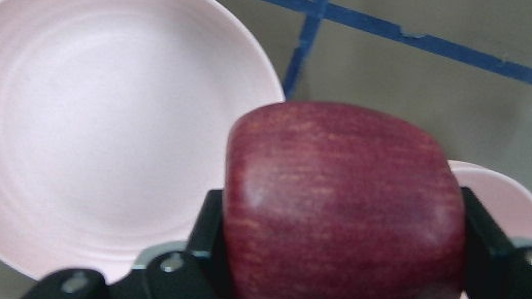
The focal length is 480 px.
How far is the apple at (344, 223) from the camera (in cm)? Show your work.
Actual size ≈ 6.3 cm
Endpoints: (224, 223), (463, 223)
Size in the image = 463 - 224 = 239 px
Distance from the camera = focal length × actual size / size in the image = 480 × 6.3 / 239 = 12.7 cm
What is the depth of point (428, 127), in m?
0.318
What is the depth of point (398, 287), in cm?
11.9
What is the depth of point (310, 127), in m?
0.135
